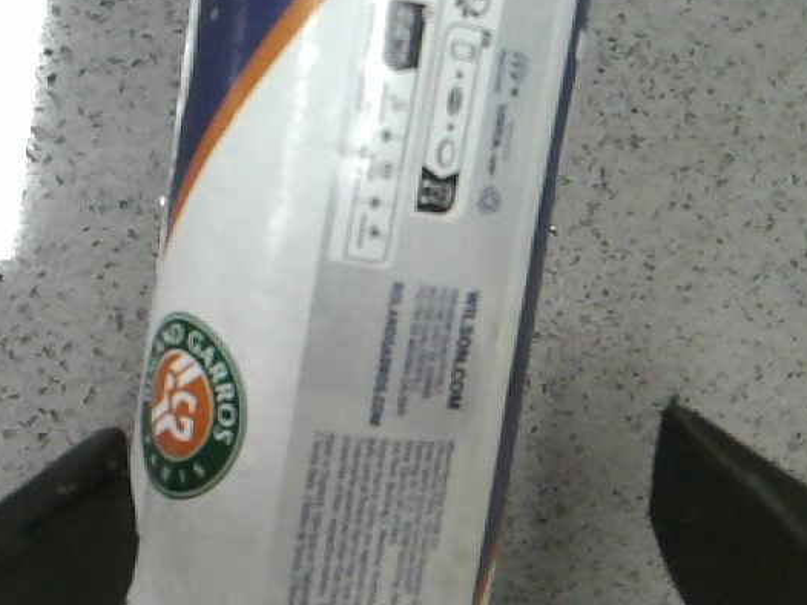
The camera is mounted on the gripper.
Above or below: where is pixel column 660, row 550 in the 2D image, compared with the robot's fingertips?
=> Below.
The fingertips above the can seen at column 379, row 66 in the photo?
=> No.
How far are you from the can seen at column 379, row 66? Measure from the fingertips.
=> About 0.061 metres.
